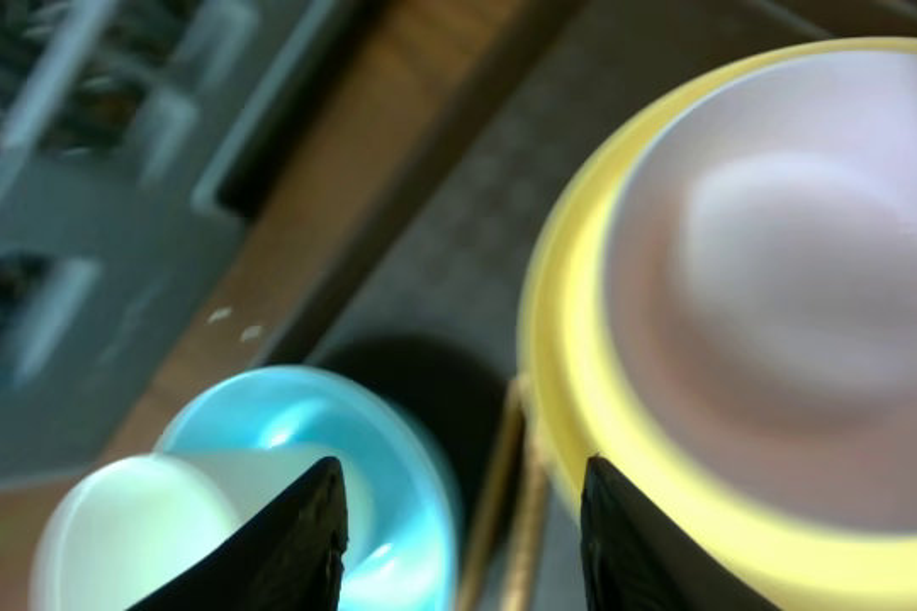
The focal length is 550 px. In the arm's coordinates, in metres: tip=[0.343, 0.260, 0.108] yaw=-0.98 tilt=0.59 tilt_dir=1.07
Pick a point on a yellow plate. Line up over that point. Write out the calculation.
Yellow plate: at (819, 567)
Going straight down, the gripper lands at: (543, 430)
Offset right in the image ≈ 0.085 m
Offset up in the image ≈ -0.040 m
Image right, in the arm's axes = (cos(yaw), sin(yaw)) = (cos(-0.98), sin(-0.98)) = (0.557, -0.830)
Image up, in the arm's axes = (-sin(yaw), cos(yaw)) = (0.830, 0.557)
Move = offset right × image right + offset up × image up = 0.085 × (0.557, -0.830) + (-0.040) × (0.830, 0.557) = (0.014, -0.093) m
Goal = tip + move = (0.343, 0.260) + (0.014, -0.093) = (0.357, 0.167) m
Length of the move = √(0.014² + (-0.093)²) = 0.094 m
Lined up before moving (within 0.02 m)? 0.094 ≥ 0.02, so no
